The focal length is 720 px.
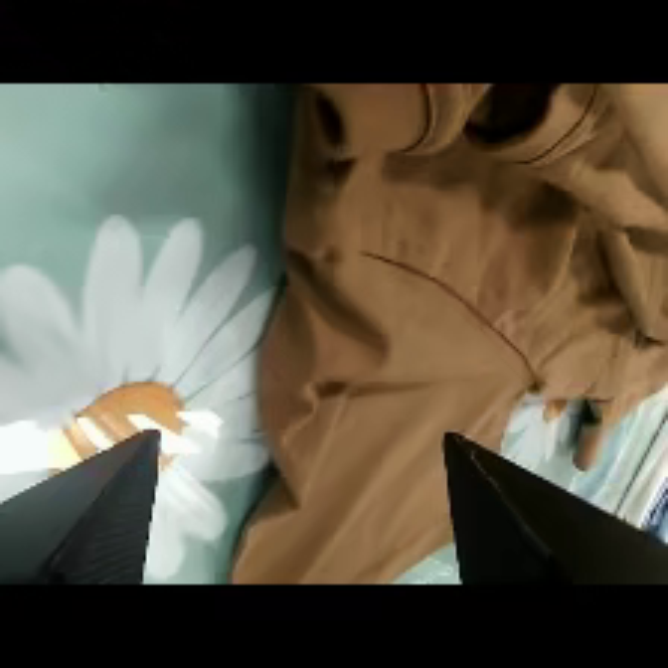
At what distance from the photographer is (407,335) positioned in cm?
24.6

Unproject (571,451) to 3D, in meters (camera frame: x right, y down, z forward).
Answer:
(0.180, 0.074, 0.497)

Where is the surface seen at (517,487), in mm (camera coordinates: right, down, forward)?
(28, 19, 96)

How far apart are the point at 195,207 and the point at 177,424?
0.204ft

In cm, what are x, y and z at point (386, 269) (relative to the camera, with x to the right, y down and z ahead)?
(2.4, -2.5, 23.2)

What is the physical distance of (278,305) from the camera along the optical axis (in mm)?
211

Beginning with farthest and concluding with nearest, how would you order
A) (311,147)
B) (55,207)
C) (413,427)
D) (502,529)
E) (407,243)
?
(413,427) → (407,243) → (311,147) → (55,207) → (502,529)

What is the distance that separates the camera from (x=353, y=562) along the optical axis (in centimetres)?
31.3

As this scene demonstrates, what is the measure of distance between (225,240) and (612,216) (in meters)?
0.17

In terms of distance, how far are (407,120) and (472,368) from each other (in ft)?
0.46

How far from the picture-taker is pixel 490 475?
10.0 cm

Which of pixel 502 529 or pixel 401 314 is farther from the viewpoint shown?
pixel 401 314

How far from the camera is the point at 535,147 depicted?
0.684 feet

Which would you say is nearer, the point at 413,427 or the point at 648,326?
the point at 413,427

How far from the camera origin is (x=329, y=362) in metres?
0.23

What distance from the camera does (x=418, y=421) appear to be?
0.969ft

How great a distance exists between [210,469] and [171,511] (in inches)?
0.66

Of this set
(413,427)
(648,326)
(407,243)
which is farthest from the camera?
(648,326)

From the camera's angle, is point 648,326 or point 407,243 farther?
point 648,326

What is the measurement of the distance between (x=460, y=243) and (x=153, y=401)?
0.420 feet

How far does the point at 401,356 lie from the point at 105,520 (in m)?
0.17

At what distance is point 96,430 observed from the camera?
0.18 meters

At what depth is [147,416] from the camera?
0.19 m
